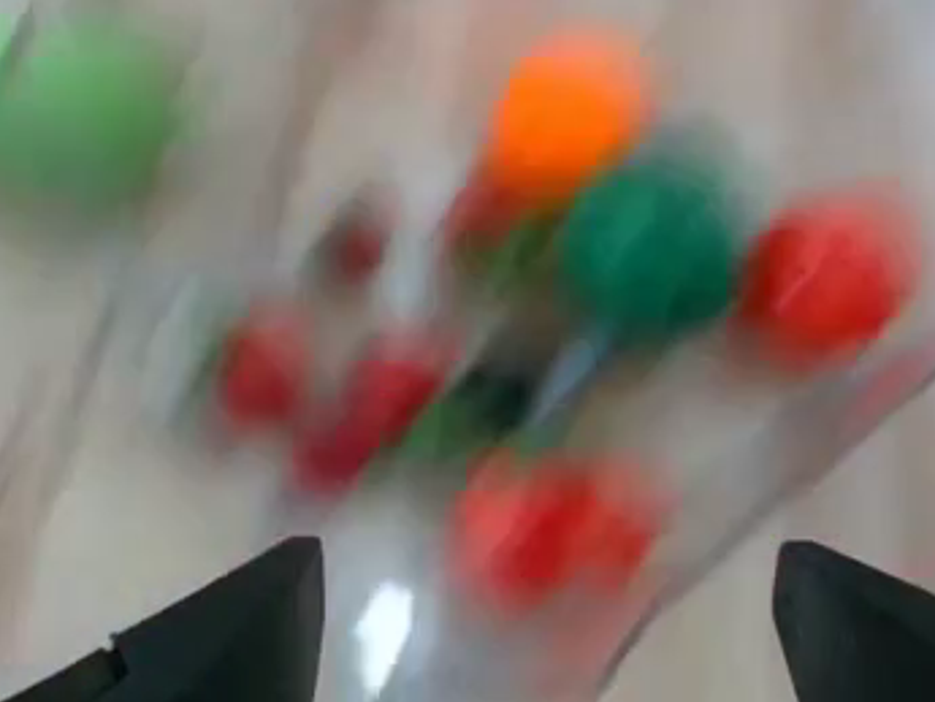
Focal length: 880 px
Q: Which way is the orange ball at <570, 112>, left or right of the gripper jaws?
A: right
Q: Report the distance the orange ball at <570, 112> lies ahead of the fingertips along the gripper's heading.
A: 0.203 metres
